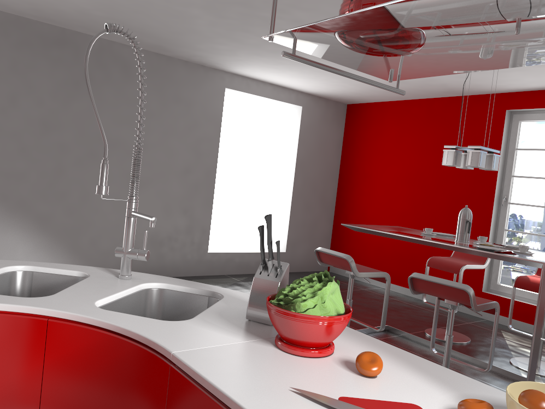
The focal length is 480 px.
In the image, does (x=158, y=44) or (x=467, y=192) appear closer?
(x=158, y=44)

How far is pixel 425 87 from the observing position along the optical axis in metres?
5.74

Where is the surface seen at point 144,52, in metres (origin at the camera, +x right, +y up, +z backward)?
(-1.43, 1.70, -5.41)

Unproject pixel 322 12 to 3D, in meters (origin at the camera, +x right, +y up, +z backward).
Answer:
(0.37, 1.44, -3.64)

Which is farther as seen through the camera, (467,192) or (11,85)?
(467,192)

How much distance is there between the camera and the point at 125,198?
5.46 metres

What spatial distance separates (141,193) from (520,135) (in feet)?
14.3

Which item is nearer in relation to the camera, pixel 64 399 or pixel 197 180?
pixel 64 399

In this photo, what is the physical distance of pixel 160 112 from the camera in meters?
5.61

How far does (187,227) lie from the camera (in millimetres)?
5988

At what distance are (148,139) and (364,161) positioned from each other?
10.5 ft

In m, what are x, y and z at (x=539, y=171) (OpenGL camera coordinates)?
(2.93, 0.36, -5.31)

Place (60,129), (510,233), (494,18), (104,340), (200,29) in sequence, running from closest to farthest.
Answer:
(494,18), (104,340), (200,29), (60,129), (510,233)

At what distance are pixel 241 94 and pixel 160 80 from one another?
4.16ft

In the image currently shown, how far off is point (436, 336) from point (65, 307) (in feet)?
13.1

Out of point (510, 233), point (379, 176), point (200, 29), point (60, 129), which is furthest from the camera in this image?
point (379, 176)

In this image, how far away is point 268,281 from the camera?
1467mm

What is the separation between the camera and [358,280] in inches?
278

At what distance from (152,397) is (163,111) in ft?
15.7

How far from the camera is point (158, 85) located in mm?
5554

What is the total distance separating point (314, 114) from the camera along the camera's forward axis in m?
7.06

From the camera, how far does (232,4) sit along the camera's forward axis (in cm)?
368

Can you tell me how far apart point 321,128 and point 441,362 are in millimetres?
4098
